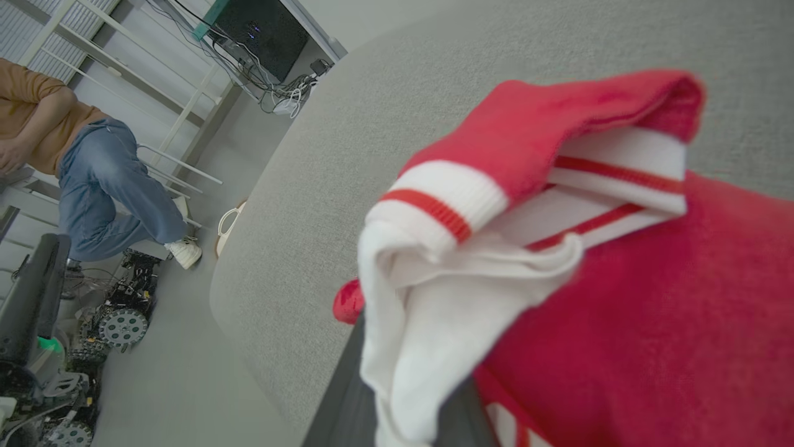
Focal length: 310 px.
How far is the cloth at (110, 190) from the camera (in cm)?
148.2
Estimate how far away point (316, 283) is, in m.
0.277
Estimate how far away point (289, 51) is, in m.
1.678
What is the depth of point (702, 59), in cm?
16.6
